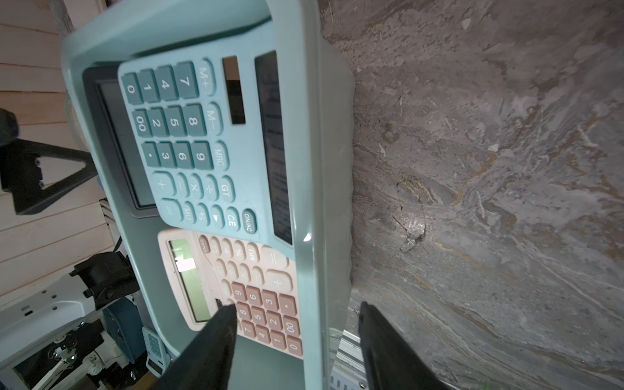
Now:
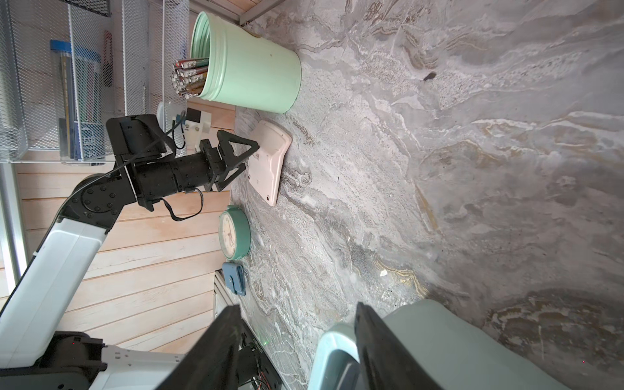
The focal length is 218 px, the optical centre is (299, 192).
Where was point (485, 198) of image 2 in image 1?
out of view
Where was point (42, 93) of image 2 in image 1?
out of view
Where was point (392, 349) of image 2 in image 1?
on the gripper
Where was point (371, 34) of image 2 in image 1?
out of view
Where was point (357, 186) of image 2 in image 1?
out of view
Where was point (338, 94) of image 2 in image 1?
out of view
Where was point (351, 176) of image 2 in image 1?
out of view
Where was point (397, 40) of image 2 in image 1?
out of view
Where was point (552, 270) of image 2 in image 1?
out of view
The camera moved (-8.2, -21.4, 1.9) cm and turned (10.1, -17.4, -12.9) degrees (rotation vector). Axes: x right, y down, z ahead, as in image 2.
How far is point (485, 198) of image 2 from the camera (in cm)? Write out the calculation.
Match in image 1: out of view, so can't triangulate
Estimated depth ~ 20.1 cm
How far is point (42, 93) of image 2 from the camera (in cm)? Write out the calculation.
Match in image 1: out of view, so can't triangulate
Estimated depth ~ 39.1 cm
